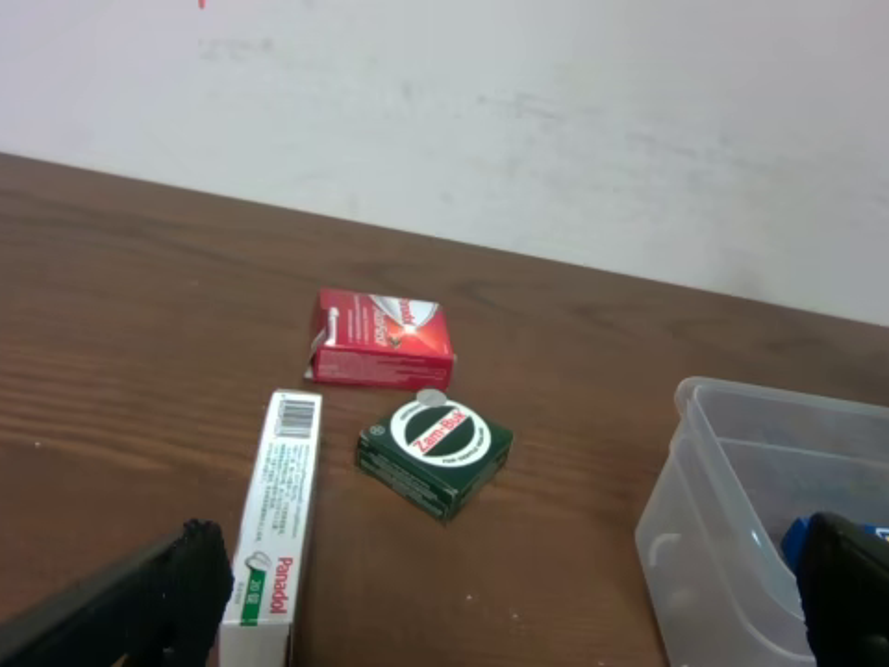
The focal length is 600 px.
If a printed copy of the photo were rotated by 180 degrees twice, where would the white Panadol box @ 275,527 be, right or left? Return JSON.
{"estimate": "left"}
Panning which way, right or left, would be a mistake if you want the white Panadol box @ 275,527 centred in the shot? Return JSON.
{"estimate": "right"}
